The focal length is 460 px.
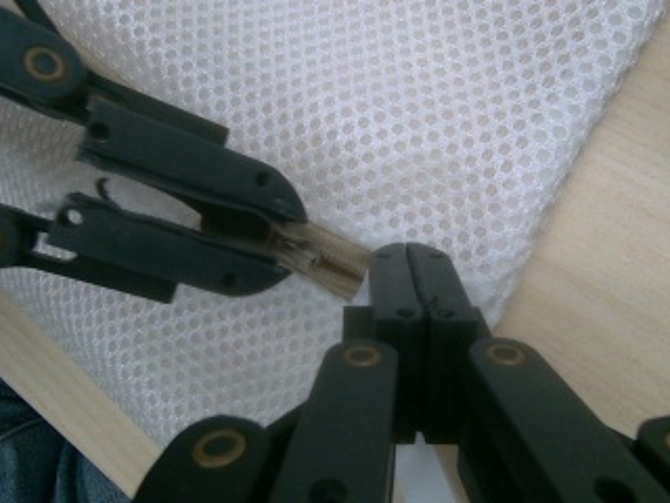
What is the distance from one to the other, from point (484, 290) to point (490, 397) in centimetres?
5.7

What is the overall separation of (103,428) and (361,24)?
13.6 centimetres

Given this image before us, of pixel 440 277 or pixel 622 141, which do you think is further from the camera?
pixel 622 141

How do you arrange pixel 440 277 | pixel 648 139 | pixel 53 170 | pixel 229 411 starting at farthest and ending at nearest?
pixel 53 170 > pixel 229 411 > pixel 648 139 > pixel 440 277

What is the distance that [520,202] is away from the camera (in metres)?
0.101

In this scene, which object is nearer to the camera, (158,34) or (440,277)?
(440,277)

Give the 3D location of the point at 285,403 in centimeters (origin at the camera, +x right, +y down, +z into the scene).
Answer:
(-1.1, 3.6, 10.9)

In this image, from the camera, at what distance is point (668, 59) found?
97mm

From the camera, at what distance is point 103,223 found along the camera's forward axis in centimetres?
7.7

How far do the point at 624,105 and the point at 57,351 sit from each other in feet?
0.559

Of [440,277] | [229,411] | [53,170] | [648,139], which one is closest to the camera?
[440,277]

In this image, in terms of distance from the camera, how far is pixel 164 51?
13.3cm

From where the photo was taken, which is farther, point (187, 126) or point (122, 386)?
point (122, 386)

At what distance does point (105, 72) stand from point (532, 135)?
0.410 feet

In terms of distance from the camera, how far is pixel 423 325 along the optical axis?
62 mm

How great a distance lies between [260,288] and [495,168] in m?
0.060

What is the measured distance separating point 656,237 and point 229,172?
92mm

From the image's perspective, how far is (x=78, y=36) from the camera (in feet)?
0.473

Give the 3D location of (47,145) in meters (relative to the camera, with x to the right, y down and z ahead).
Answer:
(-0.088, -0.032, 0.144)

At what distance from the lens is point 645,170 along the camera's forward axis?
0.098 m

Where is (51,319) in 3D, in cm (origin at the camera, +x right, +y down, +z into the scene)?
(-8.6, 2.1, 14.3)

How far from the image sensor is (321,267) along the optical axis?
0.370 feet

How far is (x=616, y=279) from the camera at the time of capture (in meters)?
0.099
